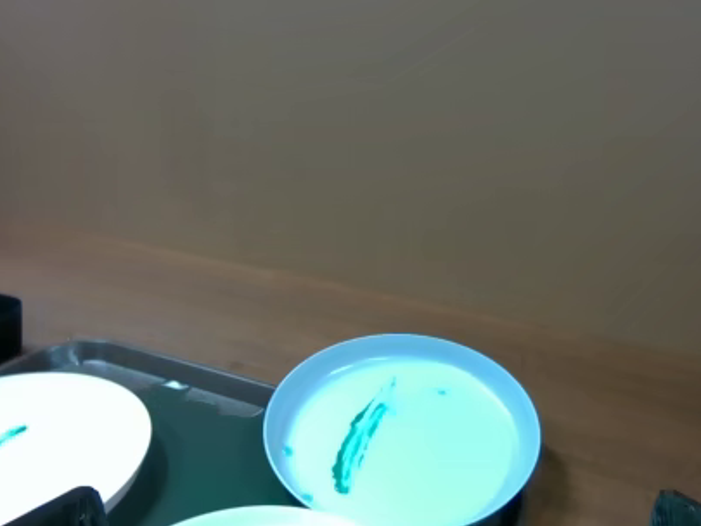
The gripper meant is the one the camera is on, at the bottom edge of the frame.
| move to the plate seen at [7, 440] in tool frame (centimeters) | 25 to the left / 17 down / 23 forward |
